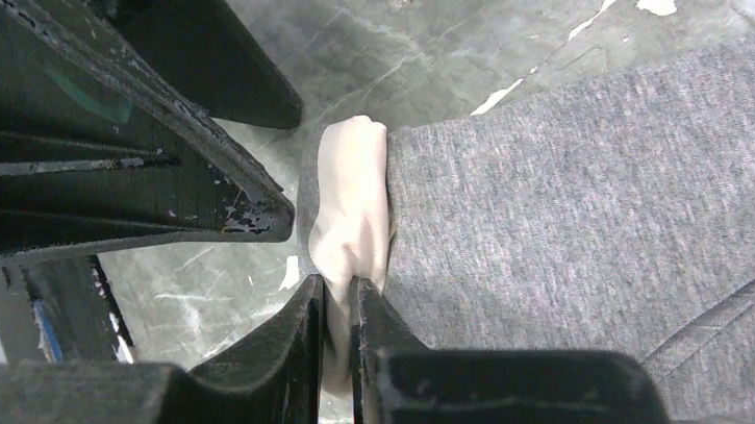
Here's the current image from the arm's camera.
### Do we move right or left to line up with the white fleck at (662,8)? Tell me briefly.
Aligning the TCP with the white fleck at (662,8) requires a shift to the right.

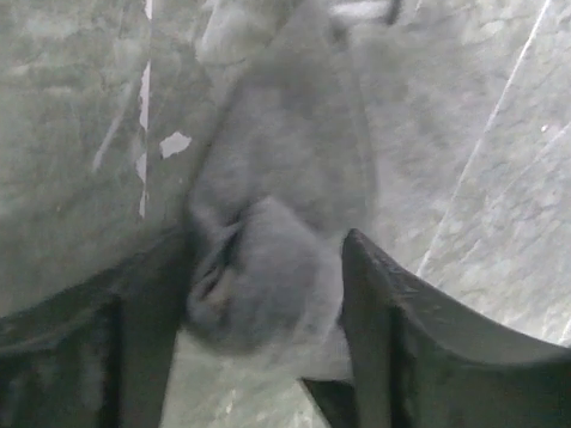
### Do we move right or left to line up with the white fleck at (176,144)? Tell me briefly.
Aligning the TCP with the white fleck at (176,144) requires a shift to the left.

